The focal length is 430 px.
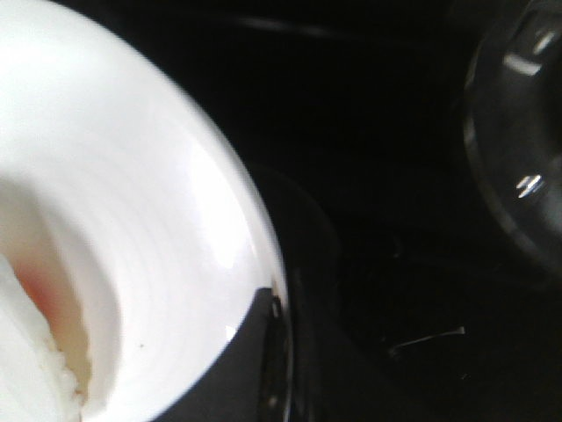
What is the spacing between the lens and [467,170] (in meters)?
0.212

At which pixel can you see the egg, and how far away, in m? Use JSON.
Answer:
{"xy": [26, 352], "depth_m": 0.141}

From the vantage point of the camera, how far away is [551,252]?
0.195m

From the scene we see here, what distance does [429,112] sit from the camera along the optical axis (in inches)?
8.58

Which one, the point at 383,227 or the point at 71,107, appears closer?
the point at 71,107

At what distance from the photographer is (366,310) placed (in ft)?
0.707

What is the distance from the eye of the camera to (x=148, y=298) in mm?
136

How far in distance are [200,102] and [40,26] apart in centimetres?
12.1

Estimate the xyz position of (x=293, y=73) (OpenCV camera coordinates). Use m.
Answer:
(0.008, -0.067, 0.230)

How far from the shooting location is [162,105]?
122 millimetres

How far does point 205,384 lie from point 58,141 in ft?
0.312

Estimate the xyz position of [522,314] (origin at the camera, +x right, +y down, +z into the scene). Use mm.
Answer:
(113, 53, 202)

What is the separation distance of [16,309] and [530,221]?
0.208m

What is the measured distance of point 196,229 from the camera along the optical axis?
129 millimetres

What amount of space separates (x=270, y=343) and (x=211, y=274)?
0.049 metres

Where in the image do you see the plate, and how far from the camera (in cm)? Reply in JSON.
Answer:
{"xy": [133, 212], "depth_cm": 13.2}

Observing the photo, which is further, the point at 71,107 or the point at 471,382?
the point at 471,382

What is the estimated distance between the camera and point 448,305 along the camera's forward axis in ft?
0.685

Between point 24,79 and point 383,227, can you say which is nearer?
point 24,79
